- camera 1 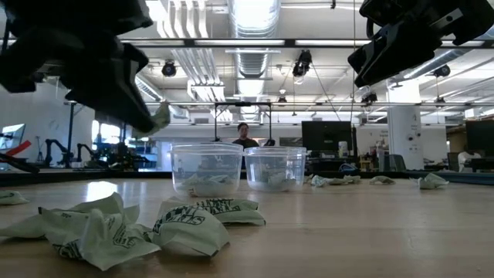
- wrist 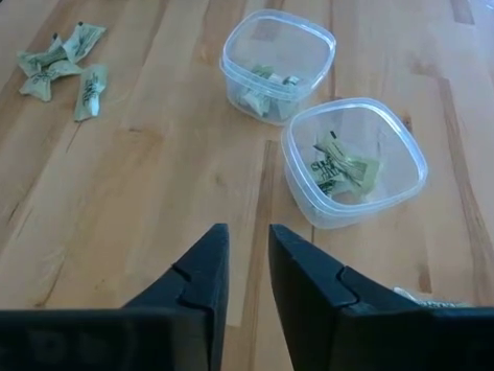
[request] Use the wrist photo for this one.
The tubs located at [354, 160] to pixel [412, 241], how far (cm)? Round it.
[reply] 7 centimetres
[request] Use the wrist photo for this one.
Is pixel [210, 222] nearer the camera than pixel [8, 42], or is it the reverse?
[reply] pixel [210, 222]
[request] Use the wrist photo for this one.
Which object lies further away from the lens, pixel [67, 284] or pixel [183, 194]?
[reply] pixel [183, 194]
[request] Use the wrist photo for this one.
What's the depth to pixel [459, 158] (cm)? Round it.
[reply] 31 centimetres
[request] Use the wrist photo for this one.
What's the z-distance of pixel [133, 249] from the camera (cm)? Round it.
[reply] 24 centimetres
